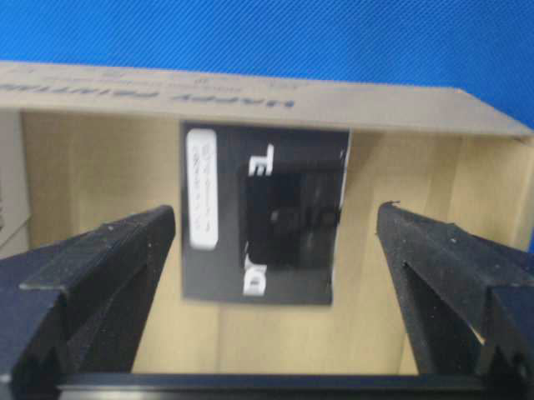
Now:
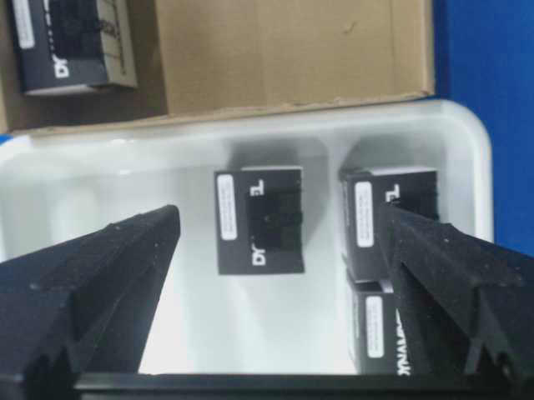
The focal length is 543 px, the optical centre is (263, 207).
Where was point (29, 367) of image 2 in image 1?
on the gripper
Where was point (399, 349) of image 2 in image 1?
out of view
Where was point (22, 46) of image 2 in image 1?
out of view
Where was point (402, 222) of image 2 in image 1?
on the gripper
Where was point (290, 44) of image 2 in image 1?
out of view
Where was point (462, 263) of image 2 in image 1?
on the gripper
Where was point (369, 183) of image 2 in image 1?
out of view
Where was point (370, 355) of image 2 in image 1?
out of view
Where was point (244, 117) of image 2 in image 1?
out of view
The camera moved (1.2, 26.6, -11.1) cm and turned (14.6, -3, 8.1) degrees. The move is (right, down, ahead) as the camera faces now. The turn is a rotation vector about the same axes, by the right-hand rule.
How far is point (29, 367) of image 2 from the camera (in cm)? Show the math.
Match in image 1: it moves with the camera, so can't triangulate
Estimated depth ≈ 8.0 cm
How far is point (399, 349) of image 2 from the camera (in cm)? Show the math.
Match in image 1: out of view, so can't triangulate
Estimated depth ≈ 30.5 cm
